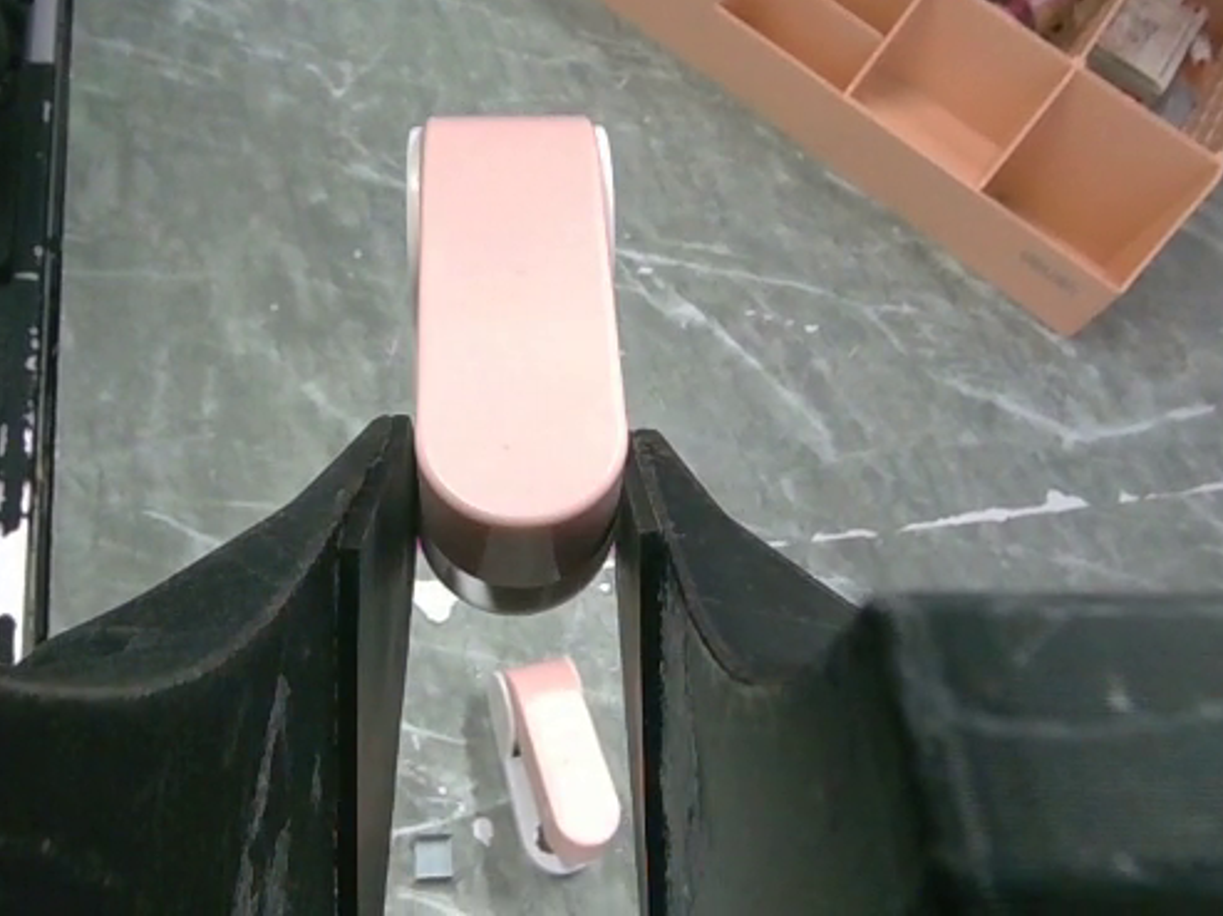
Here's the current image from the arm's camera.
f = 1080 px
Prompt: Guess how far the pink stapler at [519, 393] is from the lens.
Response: 11.5cm

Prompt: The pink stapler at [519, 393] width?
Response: 2.2cm

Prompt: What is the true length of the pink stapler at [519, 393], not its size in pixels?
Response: 6.2cm

